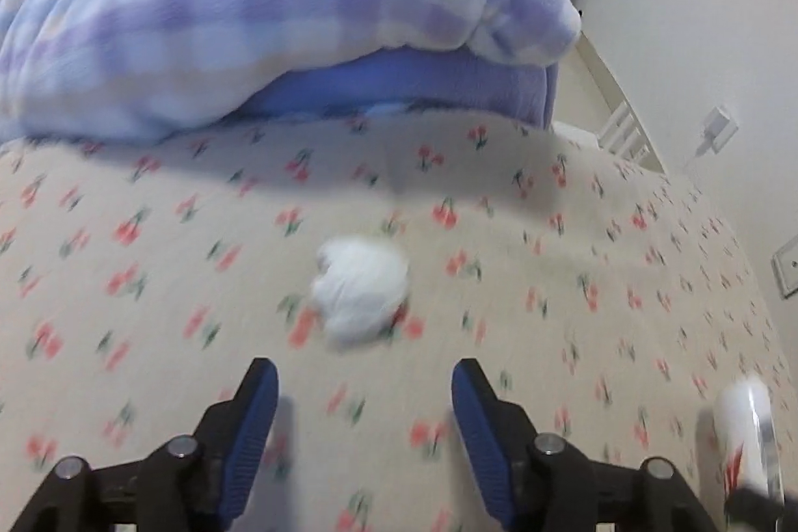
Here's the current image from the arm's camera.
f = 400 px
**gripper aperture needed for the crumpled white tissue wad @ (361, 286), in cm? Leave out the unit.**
3.8

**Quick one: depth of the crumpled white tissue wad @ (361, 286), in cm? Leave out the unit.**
14.7

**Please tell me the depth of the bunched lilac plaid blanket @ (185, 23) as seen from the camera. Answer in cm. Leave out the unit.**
12.8

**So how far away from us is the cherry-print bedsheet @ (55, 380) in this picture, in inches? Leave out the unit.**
4.7

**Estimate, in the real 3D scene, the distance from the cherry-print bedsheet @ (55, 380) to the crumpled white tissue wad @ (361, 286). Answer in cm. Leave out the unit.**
13.1

